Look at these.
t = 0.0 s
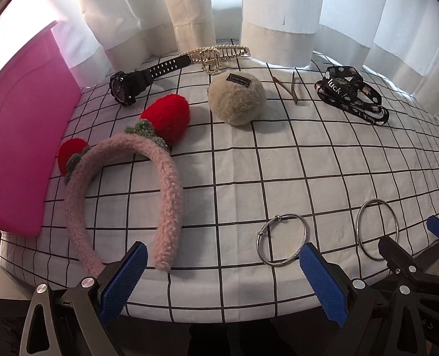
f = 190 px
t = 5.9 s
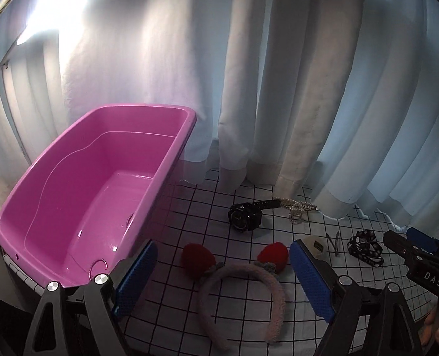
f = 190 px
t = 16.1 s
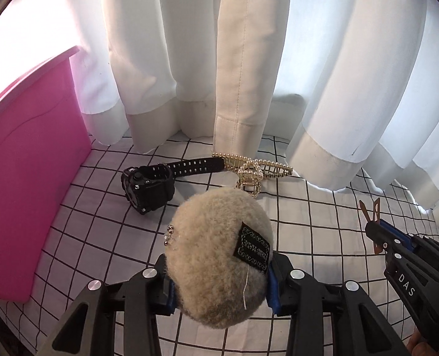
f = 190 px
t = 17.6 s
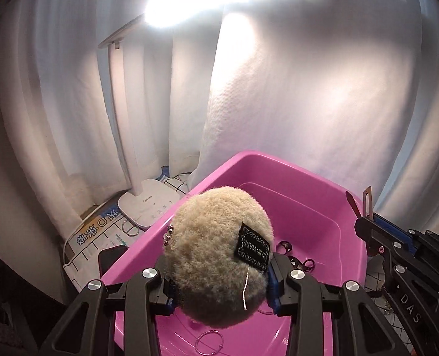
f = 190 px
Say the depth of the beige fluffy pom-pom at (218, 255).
7.8 cm

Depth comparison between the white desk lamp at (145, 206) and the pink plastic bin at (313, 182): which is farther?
The white desk lamp

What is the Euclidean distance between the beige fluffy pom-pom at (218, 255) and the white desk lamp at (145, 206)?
41.3 cm

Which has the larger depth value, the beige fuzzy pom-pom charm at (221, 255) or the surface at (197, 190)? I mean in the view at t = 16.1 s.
The surface at (197, 190)

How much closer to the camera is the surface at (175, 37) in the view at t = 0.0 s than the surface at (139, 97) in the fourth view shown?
9.7 cm

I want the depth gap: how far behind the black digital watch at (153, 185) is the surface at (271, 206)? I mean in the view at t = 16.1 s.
5.0 cm

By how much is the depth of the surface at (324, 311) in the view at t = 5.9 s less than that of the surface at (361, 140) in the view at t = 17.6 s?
16.5 cm

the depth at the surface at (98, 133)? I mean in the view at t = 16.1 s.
27.3 cm

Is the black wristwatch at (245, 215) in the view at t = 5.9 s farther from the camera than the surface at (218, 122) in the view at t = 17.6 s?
Yes

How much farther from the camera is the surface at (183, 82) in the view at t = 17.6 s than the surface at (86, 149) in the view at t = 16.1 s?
10.0 cm

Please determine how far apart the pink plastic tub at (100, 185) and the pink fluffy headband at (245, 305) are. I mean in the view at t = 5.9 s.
41.3 cm

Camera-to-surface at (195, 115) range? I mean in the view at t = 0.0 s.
22.5 cm

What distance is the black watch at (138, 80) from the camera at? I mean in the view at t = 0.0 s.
21.3 cm

